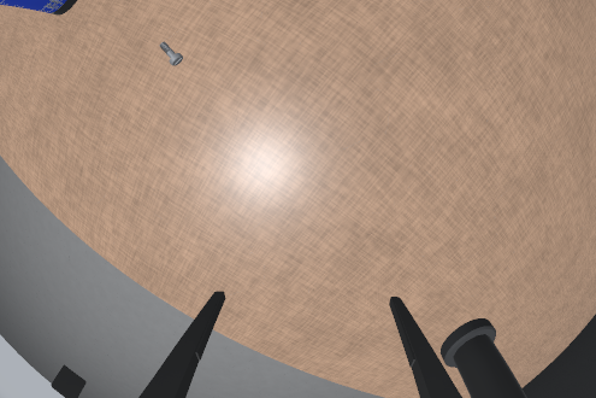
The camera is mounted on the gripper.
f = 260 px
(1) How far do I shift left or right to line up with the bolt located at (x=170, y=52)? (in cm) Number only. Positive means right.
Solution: -11.4
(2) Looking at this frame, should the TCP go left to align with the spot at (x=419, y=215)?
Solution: No
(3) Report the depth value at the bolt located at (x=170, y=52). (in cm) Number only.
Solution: 15.3
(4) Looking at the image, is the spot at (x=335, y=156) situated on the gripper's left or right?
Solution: right
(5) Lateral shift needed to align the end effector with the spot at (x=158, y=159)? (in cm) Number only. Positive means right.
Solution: -13.7
